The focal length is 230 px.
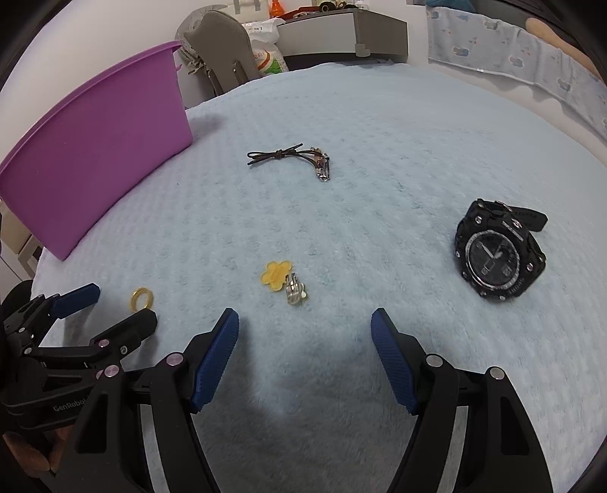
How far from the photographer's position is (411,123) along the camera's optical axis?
26.2cm

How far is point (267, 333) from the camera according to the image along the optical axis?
0.394 ft

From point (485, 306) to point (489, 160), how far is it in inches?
8.33

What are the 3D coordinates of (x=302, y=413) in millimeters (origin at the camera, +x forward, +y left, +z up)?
(92, 1, -73)

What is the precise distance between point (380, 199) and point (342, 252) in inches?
2.42

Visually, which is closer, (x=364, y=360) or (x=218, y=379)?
(x=218, y=379)

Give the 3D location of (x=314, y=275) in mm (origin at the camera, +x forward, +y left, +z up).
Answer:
(138, -6, -10)

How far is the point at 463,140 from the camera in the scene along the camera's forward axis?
23.0 cm

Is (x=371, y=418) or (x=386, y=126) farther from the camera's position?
(x=386, y=126)

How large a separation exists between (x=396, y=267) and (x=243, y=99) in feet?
1.75

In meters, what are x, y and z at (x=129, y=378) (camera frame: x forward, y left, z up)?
(0.064, 0.070, -0.048)

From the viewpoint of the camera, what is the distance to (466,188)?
17.0 centimetres

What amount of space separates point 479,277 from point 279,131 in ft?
0.92

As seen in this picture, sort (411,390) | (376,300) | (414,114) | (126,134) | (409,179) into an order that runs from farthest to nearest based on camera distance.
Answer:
(414,114), (126,134), (409,179), (376,300), (411,390)

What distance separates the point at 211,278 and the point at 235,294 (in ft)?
0.08

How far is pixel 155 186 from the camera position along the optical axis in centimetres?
24.6

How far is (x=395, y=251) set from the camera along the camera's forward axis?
0.14m

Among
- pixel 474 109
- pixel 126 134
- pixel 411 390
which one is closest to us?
pixel 411 390

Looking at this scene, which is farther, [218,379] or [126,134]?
[126,134]

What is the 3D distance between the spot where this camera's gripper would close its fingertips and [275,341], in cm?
2.2

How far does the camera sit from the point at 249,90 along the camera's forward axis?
0.51 m

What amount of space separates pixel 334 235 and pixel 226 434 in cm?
13.7

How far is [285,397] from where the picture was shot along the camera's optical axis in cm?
9.8

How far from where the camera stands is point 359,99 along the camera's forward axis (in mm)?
343

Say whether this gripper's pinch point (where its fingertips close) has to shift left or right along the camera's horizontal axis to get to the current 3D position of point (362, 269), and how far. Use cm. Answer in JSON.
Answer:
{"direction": "right", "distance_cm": 3.3}

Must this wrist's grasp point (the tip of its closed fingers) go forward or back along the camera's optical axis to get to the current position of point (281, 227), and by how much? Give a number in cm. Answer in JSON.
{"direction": "forward", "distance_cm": 3.6}

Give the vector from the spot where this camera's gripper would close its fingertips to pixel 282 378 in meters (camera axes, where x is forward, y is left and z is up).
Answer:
(-0.025, 0.012, -0.023)
